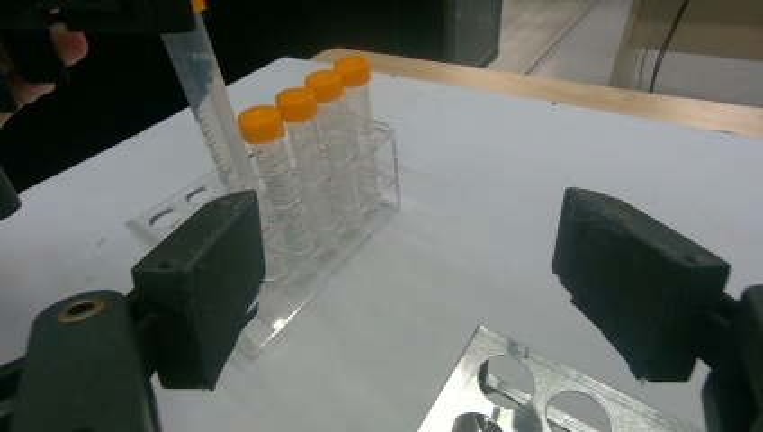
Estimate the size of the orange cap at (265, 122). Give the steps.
True span ≈ 1.9 cm
Edge pixels: (241, 131), (280, 118)
Apparent span = √((280 - 241)² + (131 - 118)²) = 41 px
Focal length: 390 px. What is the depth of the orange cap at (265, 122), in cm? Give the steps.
Depth = focal length · true span / apparent span = 390 · 1.9 / 41 = 18.1 cm
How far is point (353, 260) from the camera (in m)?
0.274
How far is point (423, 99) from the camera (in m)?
0.443
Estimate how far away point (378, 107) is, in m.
0.442
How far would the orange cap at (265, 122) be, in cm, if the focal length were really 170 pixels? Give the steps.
Depth = focal length · true span / apparent span = 170 · 1.9 / 41 = 7.9 cm
